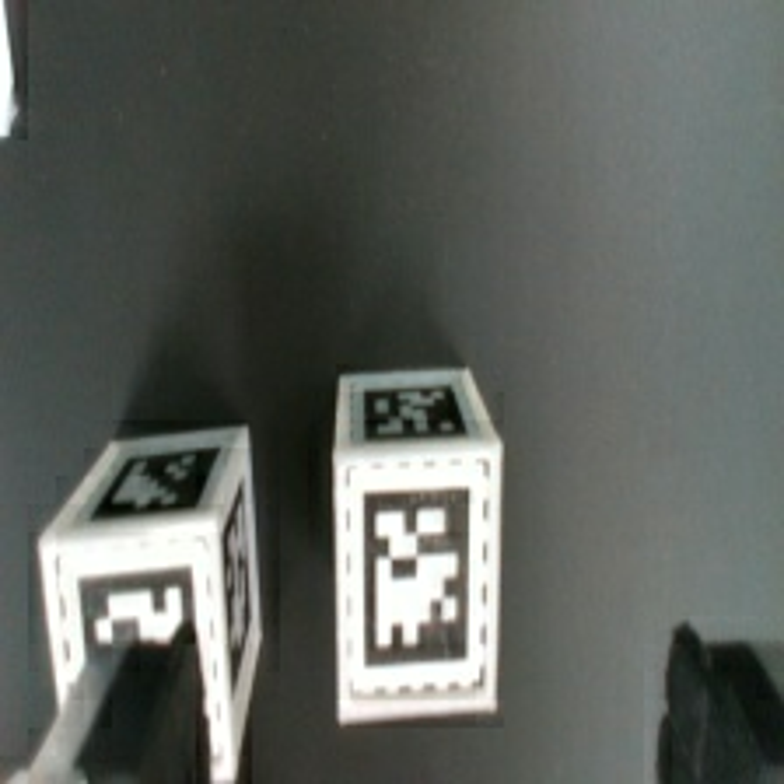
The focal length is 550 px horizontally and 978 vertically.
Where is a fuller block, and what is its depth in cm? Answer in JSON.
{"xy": [418, 456], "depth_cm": 9.8}
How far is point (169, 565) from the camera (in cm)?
9.8
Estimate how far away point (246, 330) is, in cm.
12.3
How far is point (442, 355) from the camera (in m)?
0.127
